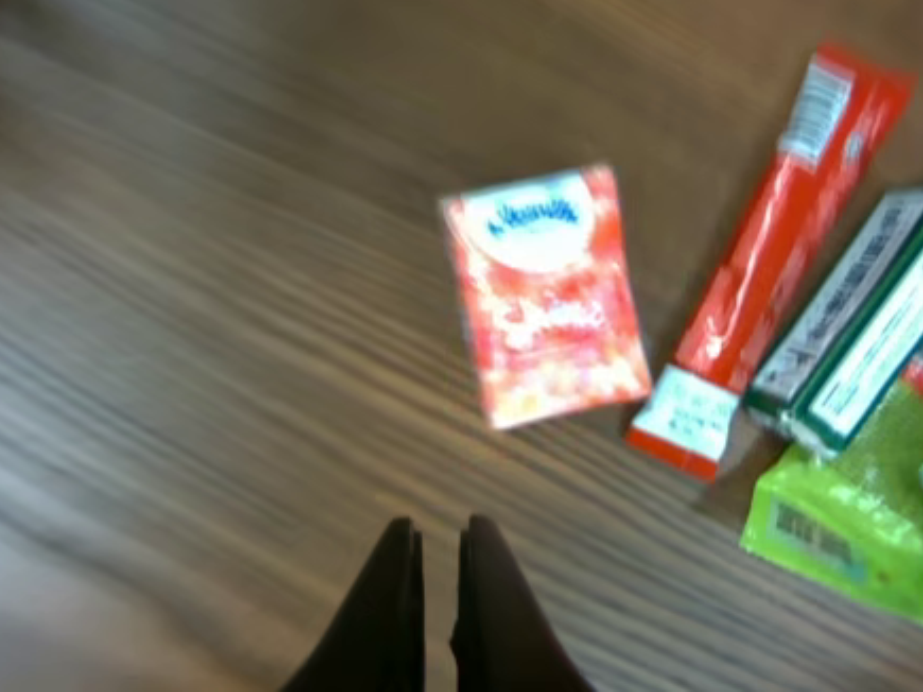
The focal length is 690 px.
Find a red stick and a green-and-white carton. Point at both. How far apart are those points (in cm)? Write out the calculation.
Red stick: pixel (773, 257), depth ≈ 23.2 cm
Green-and-white carton: pixel (877, 310), depth ≈ 21.4 cm
Offset across the image ≈ 3.0 cm
Depth offset = 23.2 - 21.4 = 1.8 cm
Distance = √(offset across the image² + depth offset²) = √(3.0² + 1.8²) = 3.5 cm
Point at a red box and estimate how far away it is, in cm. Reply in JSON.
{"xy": [544, 293], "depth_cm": 21.5}
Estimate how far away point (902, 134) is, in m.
0.243
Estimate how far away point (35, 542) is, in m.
0.226
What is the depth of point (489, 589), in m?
0.071
